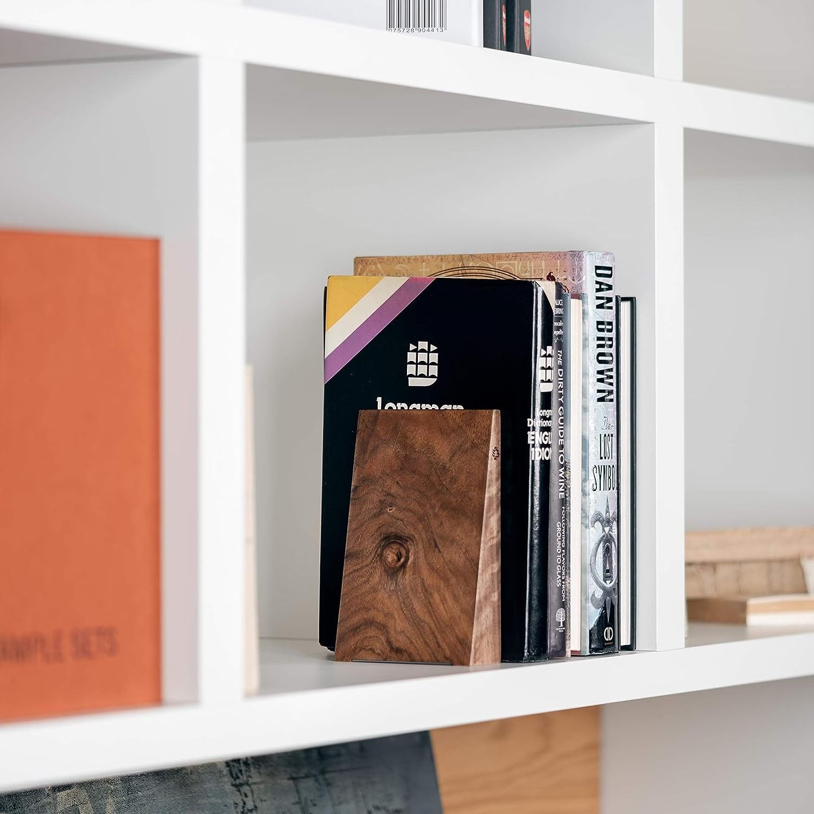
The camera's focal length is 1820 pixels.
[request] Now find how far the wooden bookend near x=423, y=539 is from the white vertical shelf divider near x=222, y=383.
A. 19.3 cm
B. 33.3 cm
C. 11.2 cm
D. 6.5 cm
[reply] A. 19.3 cm
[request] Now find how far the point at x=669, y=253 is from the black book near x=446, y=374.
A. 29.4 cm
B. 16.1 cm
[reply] B. 16.1 cm
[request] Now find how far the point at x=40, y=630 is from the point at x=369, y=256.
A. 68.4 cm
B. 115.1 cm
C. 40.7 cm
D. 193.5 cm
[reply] C. 40.7 cm
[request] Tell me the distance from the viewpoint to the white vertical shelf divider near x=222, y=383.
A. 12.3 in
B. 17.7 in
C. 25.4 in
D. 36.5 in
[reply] D. 36.5 in
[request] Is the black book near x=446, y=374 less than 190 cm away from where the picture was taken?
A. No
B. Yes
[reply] B. Yes
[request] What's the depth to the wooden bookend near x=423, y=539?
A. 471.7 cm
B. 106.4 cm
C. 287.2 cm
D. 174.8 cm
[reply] B. 106.4 cm
